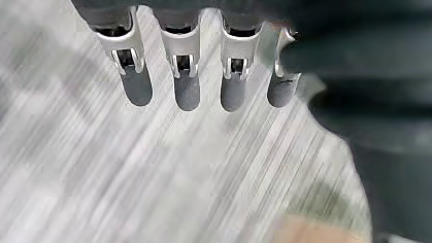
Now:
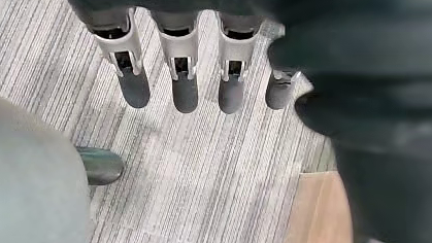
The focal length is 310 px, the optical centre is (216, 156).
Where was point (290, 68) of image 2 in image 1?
on the gripper
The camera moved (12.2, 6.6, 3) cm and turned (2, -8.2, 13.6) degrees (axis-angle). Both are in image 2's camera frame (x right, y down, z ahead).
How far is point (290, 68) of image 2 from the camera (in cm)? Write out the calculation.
Match in image 1: it moves with the camera, so can't triangulate
Depth by eye ~ 6.4 cm
